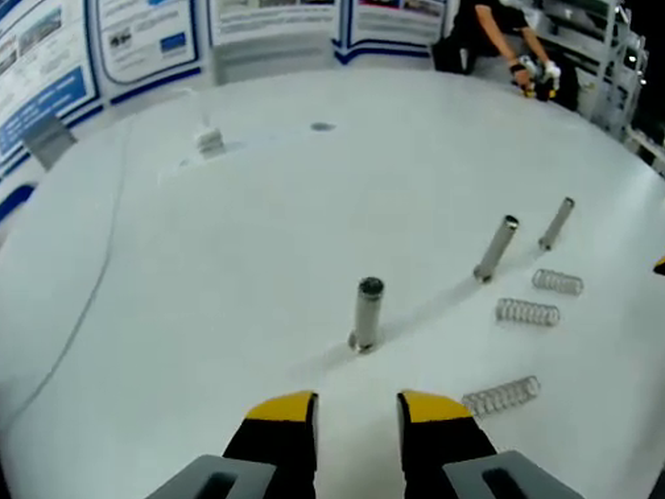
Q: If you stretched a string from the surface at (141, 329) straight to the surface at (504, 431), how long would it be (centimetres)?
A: around 25.1 cm
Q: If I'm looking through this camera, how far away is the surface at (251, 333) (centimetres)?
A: around 16.8 cm
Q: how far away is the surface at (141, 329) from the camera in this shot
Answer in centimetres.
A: around 16.6 cm
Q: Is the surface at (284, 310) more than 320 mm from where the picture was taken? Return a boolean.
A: false
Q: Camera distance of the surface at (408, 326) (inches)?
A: around 6.7 in
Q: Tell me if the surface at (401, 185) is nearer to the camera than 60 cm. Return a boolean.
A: true
